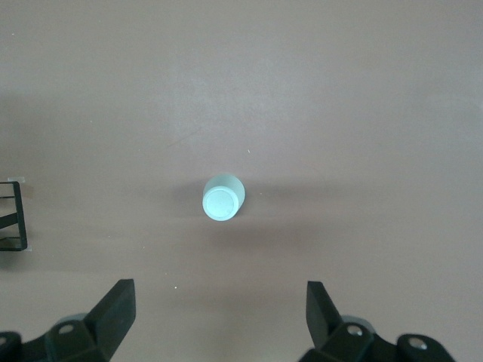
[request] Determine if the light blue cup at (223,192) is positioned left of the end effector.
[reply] Yes.
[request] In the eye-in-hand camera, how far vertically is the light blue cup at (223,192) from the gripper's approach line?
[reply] 0.4 inches up.
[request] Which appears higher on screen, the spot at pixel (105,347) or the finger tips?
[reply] The finger tips.
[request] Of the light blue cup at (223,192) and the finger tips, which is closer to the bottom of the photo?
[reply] The finger tips.
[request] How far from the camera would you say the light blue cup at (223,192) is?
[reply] 17.7 inches.
